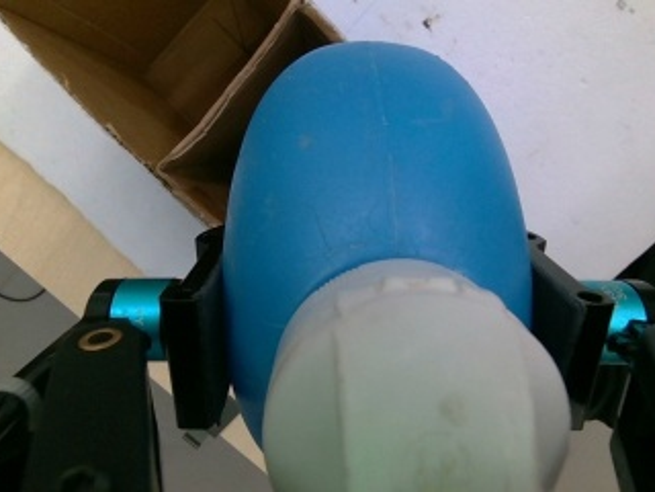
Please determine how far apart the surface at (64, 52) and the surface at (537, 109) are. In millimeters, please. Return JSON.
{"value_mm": 326}
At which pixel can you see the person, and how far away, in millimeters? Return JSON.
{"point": null, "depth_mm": null}
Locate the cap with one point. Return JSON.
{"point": [414, 400]}
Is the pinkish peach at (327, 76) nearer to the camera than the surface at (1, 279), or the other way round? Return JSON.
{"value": null}
